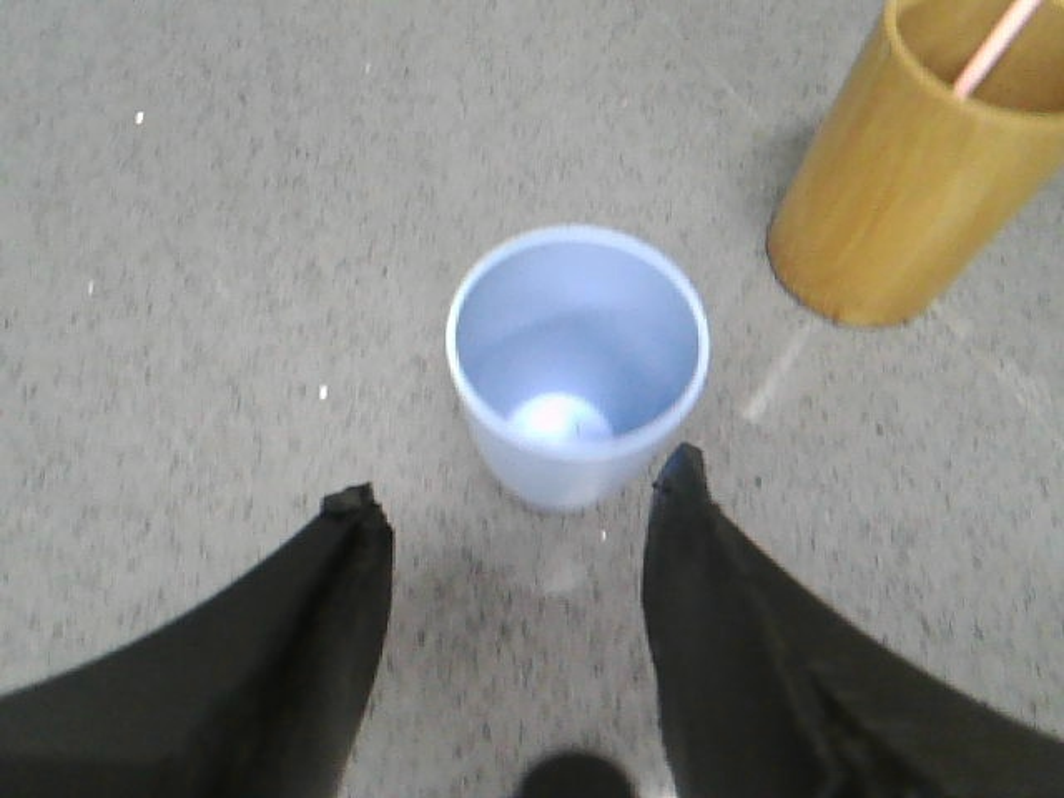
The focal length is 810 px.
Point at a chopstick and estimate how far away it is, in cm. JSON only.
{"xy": [998, 40], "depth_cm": 29.2}
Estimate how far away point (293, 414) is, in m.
0.341
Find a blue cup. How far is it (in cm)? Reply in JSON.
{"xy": [577, 359], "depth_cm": 31.8}
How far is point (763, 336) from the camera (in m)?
0.364
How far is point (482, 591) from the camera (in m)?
0.310
